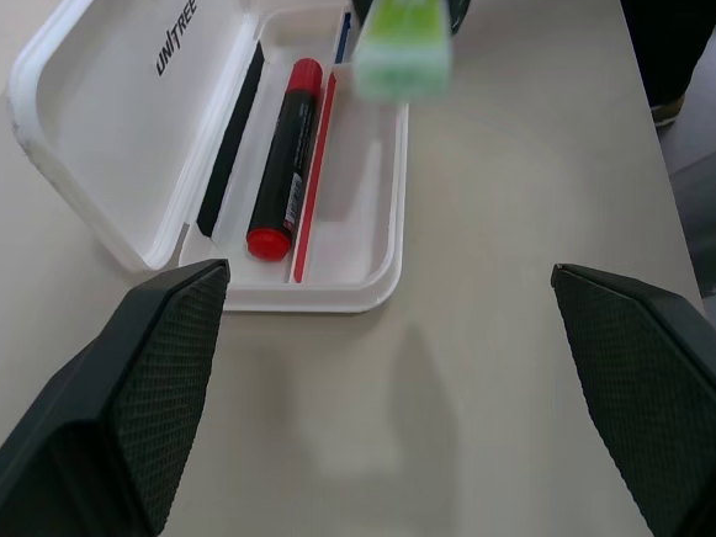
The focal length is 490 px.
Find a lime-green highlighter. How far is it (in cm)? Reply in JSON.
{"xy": [402, 59], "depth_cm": 11.9}
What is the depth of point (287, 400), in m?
0.169
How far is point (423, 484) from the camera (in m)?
0.146
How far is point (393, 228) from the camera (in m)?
0.184
